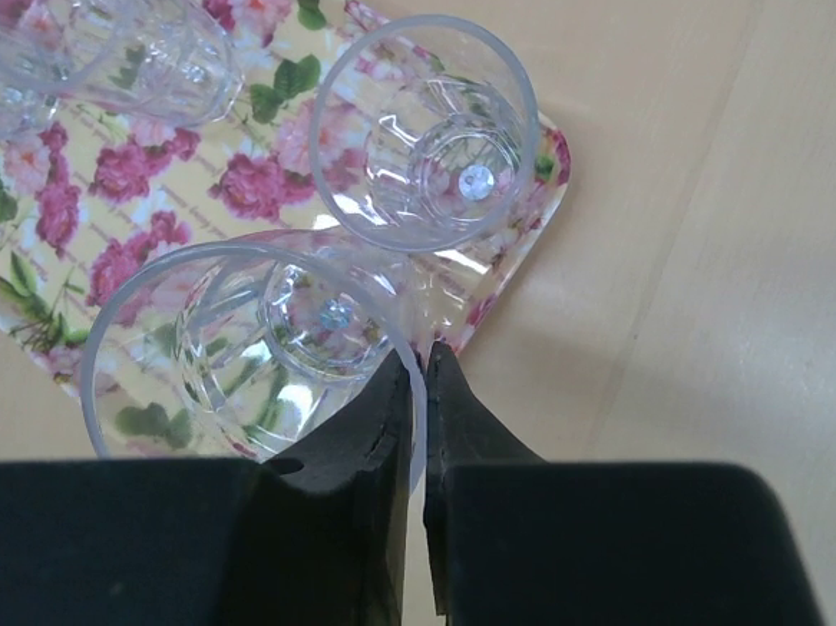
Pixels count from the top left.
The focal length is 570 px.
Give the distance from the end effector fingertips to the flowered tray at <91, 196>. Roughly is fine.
about 0.21 meters
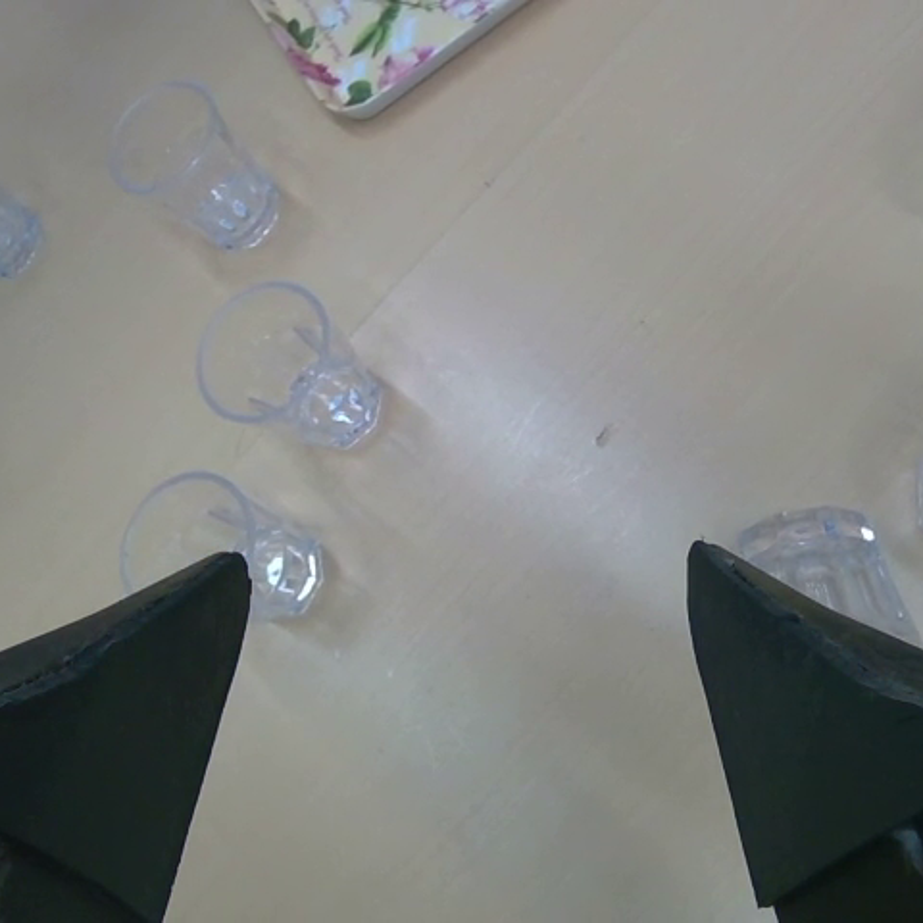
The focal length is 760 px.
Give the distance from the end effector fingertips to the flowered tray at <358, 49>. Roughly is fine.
about 0.40 meters
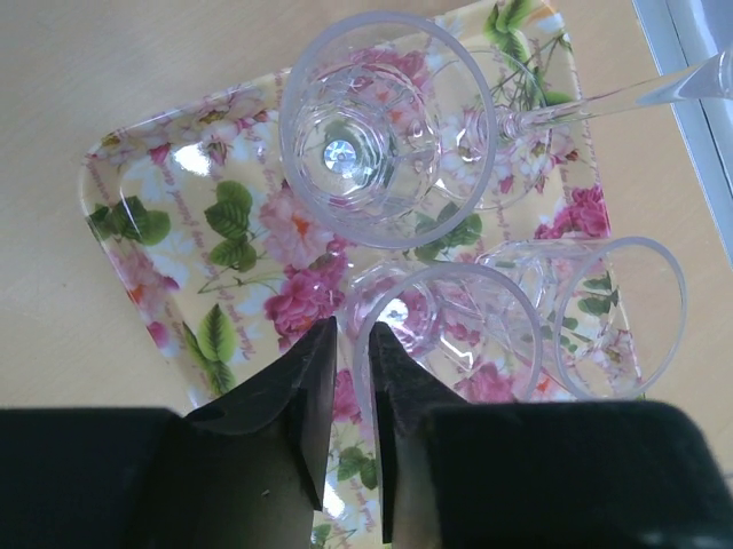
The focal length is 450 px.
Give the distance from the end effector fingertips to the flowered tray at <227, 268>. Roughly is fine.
about 0.07 meters
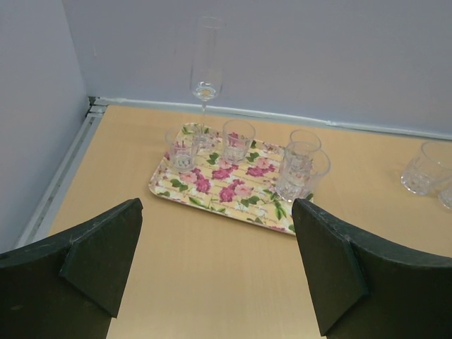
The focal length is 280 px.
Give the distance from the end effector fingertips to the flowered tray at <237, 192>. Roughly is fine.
about 0.37 meters
